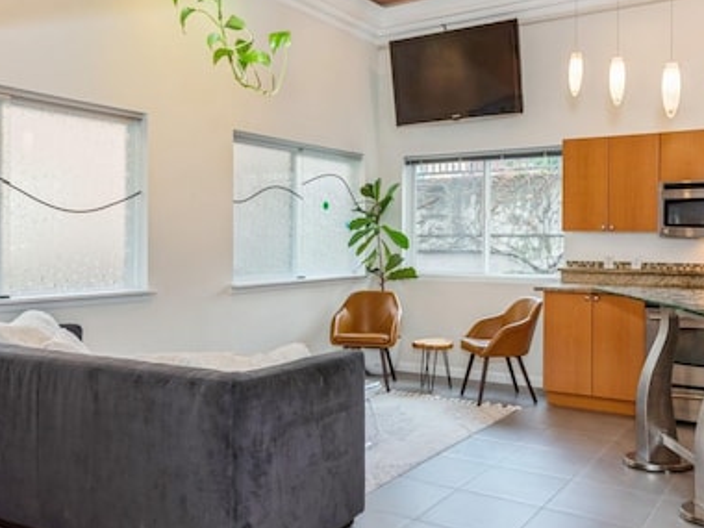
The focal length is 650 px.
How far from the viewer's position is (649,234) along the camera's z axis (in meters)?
5.29

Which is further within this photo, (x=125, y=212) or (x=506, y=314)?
(x=506, y=314)

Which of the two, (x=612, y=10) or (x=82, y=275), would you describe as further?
(x=612, y=10)

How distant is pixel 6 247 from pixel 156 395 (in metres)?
1.95

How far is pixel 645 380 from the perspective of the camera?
151 inches

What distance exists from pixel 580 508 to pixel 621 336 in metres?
2.02

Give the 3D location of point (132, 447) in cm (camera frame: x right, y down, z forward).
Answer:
(-84, 71, 263)

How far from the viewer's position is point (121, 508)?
2693mm

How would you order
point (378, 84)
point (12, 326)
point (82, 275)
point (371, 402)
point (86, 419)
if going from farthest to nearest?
1. point (378, 84)
2. point (371, 402)
3. point (82, 275)
4. point (12, 326)
5. point (86, 419)

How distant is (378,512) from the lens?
128 inches

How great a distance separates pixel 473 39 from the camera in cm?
597

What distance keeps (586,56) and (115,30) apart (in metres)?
3.81

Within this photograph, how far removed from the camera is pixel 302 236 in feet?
20.1

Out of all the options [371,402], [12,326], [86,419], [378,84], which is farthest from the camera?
[378,84]

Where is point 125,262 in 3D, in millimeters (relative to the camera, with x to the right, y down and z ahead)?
(-1531, -16, 4610)

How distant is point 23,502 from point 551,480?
2615 millimetres

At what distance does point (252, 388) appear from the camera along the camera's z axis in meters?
2.48

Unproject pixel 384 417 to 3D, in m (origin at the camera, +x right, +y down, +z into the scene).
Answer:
(0.25, 1.15, 4.91)

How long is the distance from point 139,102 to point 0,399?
223 cm

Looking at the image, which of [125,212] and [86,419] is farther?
[125,212]

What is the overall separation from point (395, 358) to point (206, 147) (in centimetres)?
304

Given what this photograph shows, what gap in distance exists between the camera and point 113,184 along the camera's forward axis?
4.52m

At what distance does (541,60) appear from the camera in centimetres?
584
